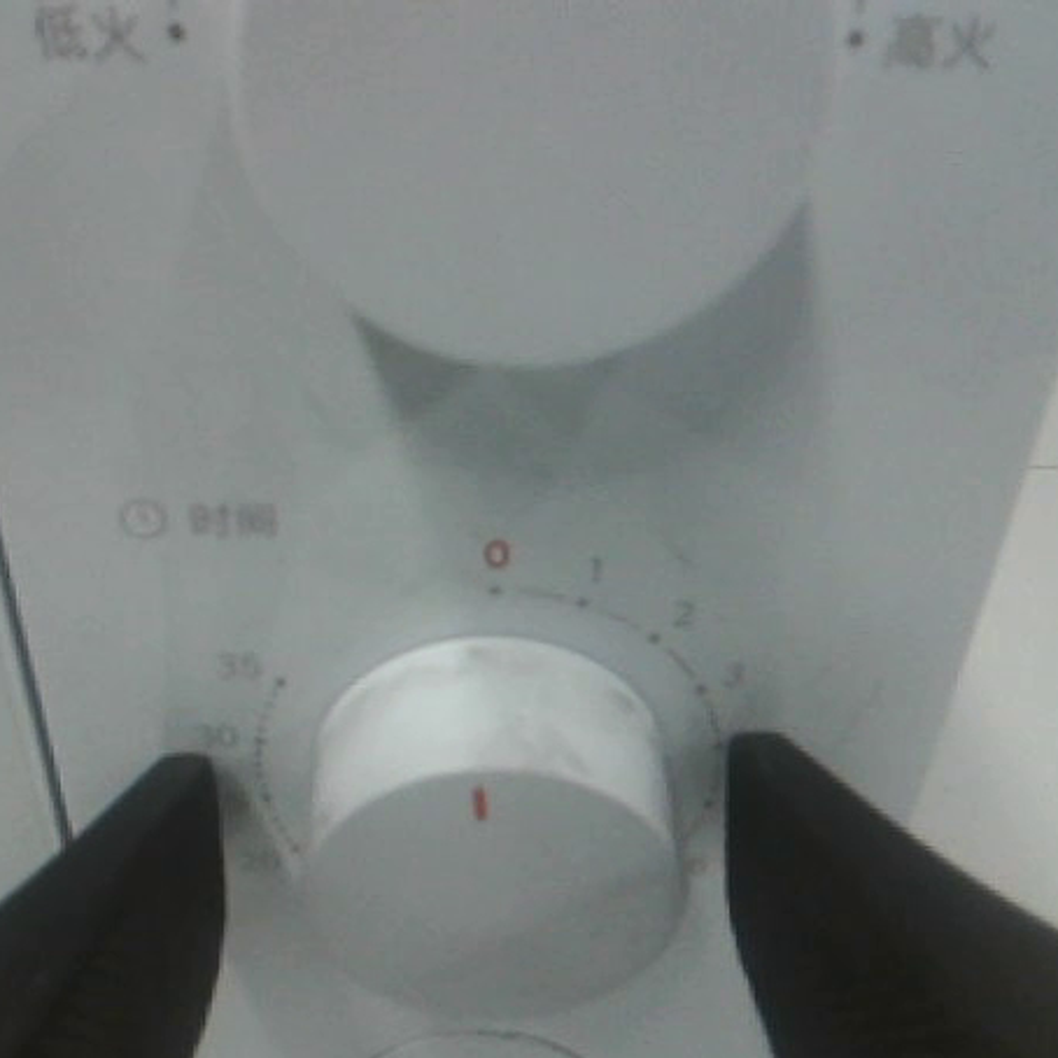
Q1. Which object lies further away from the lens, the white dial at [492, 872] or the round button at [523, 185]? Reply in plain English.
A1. Measured from the camera, the farther of the white dial at [492, 872] and the round button at [523, 185] is the white dial.

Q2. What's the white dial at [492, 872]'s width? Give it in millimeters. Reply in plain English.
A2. From the image, the width of the white dial at [492, 872] is estimated at 31 millimeters.

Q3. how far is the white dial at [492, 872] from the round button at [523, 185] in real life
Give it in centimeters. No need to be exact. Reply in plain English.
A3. The Euclidean distance from the round button at [523, 185] to the white dial at [492, 872] measures 6 centimeters.

